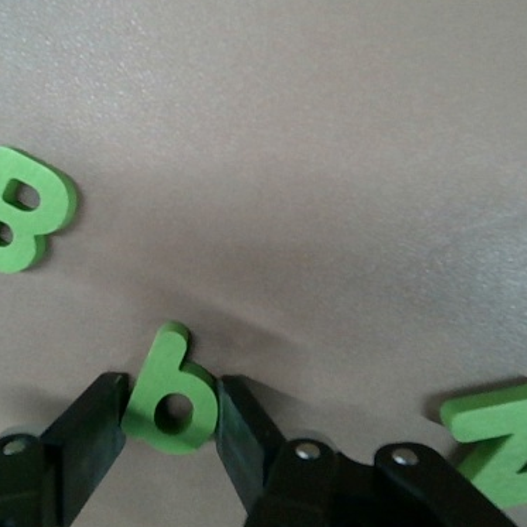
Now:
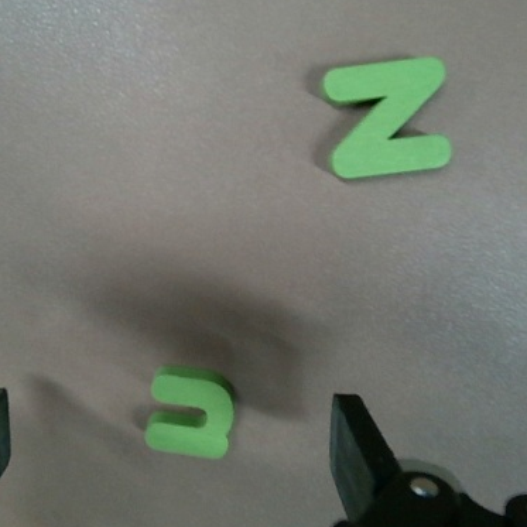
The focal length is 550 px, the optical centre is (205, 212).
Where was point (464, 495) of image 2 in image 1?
on the gripper
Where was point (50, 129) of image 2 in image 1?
[173, 471]
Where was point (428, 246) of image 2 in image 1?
out of view
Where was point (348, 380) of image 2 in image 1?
out of view
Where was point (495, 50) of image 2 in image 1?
out of view
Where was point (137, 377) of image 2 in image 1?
out of view
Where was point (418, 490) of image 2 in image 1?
on the gripper
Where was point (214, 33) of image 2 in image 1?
[330, 371]
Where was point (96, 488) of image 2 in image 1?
out of view
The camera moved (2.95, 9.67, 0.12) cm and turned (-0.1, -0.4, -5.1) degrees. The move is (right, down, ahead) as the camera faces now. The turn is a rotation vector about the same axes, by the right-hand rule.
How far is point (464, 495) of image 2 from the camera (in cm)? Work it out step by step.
Match in image 1: it moves with the camera, so can't triangulate
Depth by eye ≈ 10.8 cm
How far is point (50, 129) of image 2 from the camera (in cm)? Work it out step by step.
Match in image 1: (173, 471)
Lens distortion: small
Without the rotation = (173, 471) rotated by (0.1, 0.4, 5.1) degrees = (154, 466)
Shift in y = 466 - 129 = 337 px
Pixels from centre = 466 - 212 = 254 px
Depth = (focal length · move down - pixels from centre · move ahead) / shift = (550 · 9.67 - 254 · 0.12) / 337 = (5318.5 - 30.48) / 337 = 5288.02 / 337 = 15.7 cm
